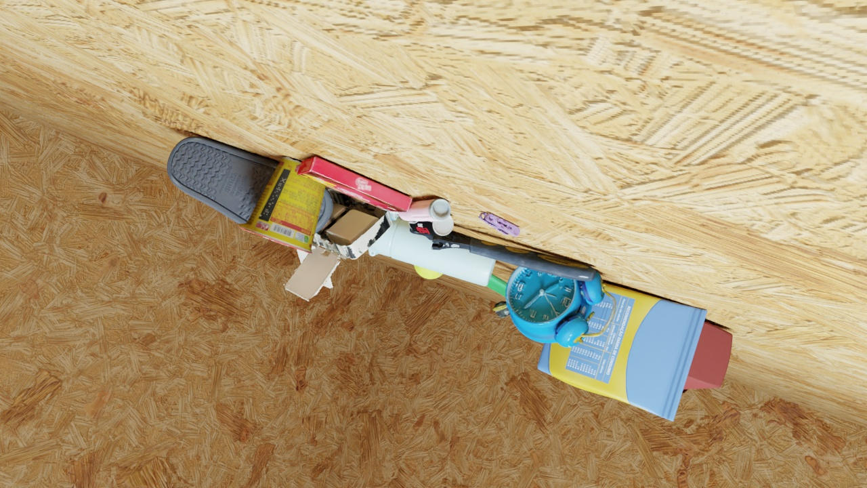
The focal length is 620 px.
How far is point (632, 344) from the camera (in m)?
0.838
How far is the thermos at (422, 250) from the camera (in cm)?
98.1
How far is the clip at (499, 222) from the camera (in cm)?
71.0
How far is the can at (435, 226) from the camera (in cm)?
83.8
